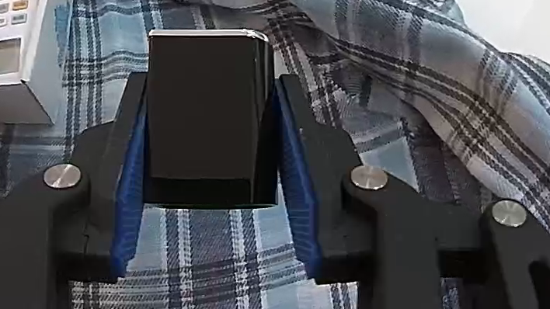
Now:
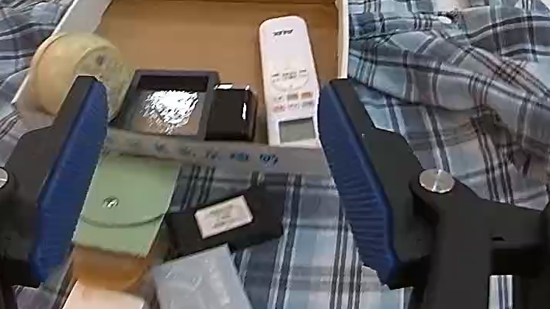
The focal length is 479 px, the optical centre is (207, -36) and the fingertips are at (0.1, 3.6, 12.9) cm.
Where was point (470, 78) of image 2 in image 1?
out of view
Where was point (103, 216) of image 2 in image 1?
out of view
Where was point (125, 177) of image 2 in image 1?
out of view
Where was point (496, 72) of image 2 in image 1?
out of view
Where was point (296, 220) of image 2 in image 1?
[4, 191]
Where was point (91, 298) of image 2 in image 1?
out of view
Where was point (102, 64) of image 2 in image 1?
out of view
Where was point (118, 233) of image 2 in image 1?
out of view
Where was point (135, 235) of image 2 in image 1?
out of view
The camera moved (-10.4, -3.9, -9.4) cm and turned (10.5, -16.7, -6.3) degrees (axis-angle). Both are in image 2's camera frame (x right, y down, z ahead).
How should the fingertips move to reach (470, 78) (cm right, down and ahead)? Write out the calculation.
Match in image 1: out of view, so can't triangulate
Estimated depth ~ 28.6 cm
Right of the camera ~ 18.0 cm
Down from the camera ~ 7.9 cm
From the fingertips = (right, down, depth) - fingertips = (18.0, 7.9, 28.6) - (0.1, 3.6, 12.9) = (17.9, 4.3, 15.7) cm
Between the fingers? no
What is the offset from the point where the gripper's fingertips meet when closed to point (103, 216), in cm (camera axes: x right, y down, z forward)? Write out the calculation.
Match in image 1: out of view, so can't triangulate
Estimated depth ~ 25.8 cm
Right of the camera ~ -6.3 cm
Down from the camera ~ 15.4 cm
From the fingertips = (right, down, depth) - fingertips = (-6.3, 15.4, 25.8) - (0.1, 3.6, 12.9) = (-6.4, 11.8, 12.9) cm
Between the fingers? no
